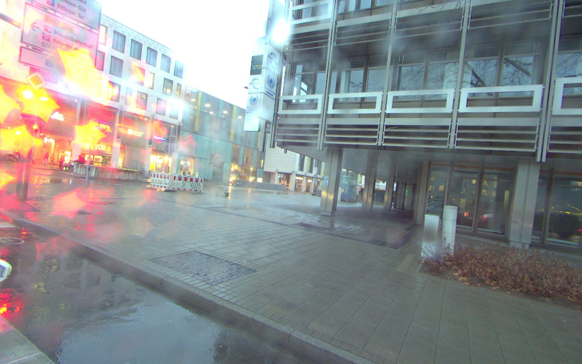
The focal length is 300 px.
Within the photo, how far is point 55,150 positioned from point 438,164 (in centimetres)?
5670

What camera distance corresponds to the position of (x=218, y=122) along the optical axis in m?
65.0

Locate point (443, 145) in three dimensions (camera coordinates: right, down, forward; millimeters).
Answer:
(5476, -1570, 10875)

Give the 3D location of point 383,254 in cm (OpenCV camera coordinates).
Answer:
(221, 149, 721)

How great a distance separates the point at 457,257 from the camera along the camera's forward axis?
276 inches

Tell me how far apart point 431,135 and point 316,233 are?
639 centimetres

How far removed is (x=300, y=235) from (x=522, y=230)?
8.27m

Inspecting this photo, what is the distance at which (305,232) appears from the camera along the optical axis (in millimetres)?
8942

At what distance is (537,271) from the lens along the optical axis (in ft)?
19.0

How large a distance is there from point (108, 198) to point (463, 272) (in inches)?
490

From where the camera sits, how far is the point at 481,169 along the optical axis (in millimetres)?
13635

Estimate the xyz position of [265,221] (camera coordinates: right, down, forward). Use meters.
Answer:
(-0.92, 1.04, 10.31)

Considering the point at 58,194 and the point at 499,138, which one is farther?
the point at 58,194

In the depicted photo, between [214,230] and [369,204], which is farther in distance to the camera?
[369,204]

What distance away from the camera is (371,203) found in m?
20.6

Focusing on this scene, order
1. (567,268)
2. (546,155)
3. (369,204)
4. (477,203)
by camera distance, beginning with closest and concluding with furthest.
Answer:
1. (567,268)
2. (546,155)
3. (477,203)
4. (369,204)

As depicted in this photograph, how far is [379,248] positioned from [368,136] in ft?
17.8

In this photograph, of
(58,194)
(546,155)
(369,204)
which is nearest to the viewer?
(546,155)

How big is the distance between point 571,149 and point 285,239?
991 cm

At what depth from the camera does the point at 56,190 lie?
1283 cm

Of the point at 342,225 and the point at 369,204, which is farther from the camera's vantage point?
the point at 369,204

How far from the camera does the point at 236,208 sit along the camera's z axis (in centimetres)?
1327

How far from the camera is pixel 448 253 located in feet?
21.1
